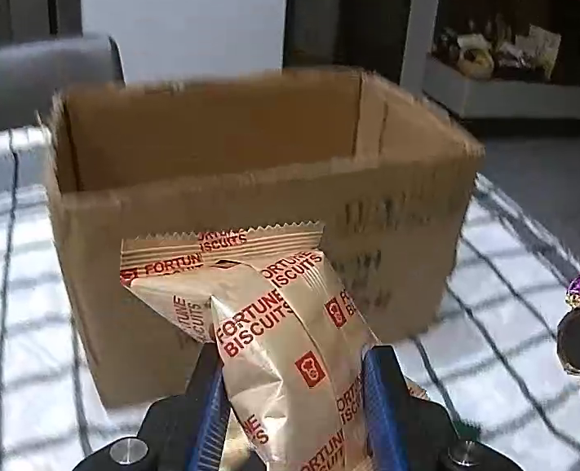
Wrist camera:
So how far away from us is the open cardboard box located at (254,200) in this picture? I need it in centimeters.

22.9

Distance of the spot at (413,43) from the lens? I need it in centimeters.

263.9

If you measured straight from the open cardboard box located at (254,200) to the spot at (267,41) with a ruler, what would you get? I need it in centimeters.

133.4

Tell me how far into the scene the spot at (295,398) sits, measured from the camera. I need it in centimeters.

10.2

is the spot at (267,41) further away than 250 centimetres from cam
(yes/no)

No

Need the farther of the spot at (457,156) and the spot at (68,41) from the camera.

spot at (68,41)

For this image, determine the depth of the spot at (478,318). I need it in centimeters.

37.3

